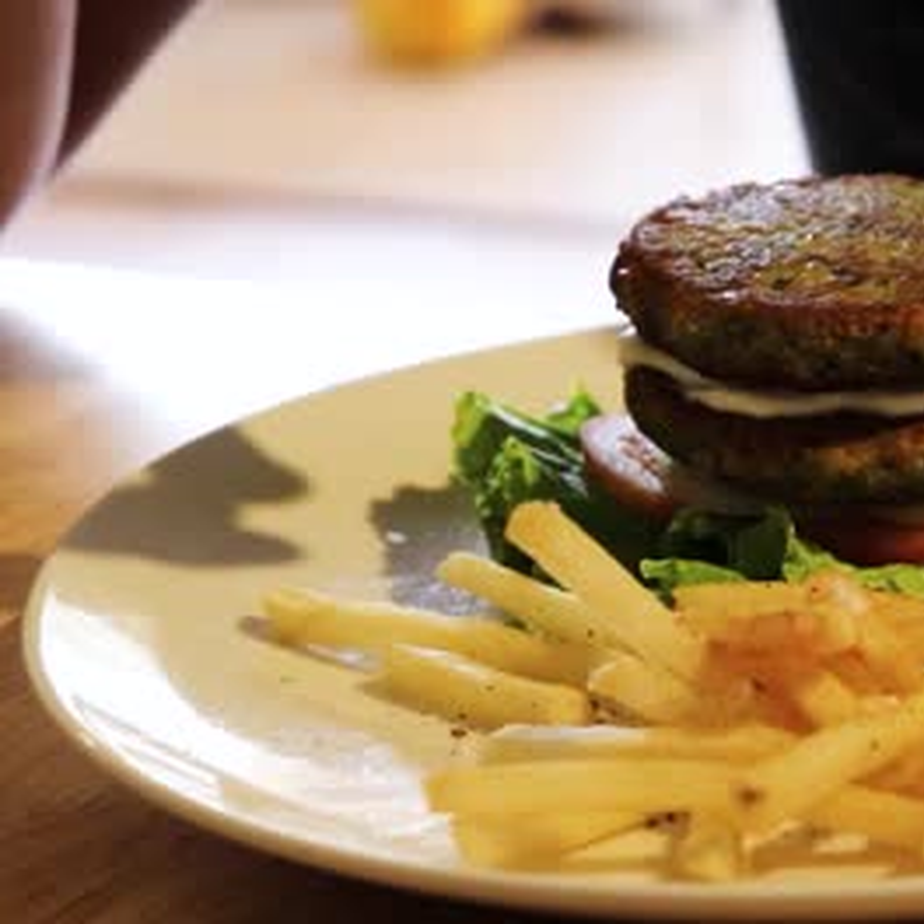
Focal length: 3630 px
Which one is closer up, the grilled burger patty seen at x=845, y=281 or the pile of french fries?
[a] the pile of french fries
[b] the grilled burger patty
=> a
